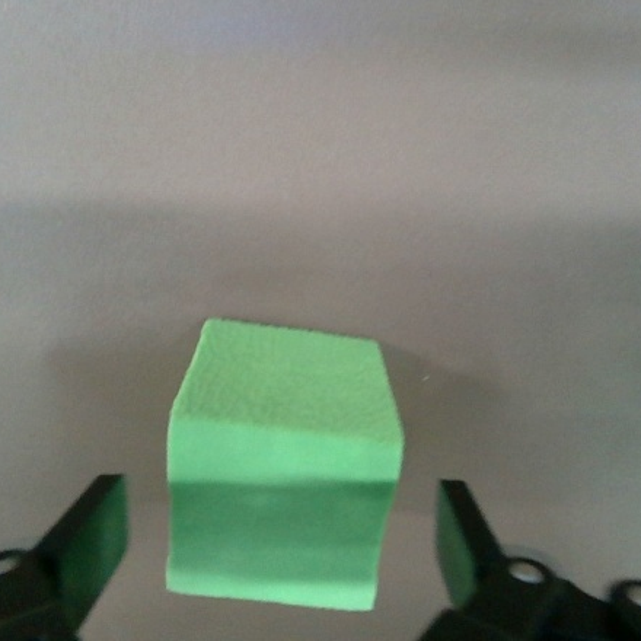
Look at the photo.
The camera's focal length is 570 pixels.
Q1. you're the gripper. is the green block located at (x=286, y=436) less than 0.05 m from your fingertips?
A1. Yes.

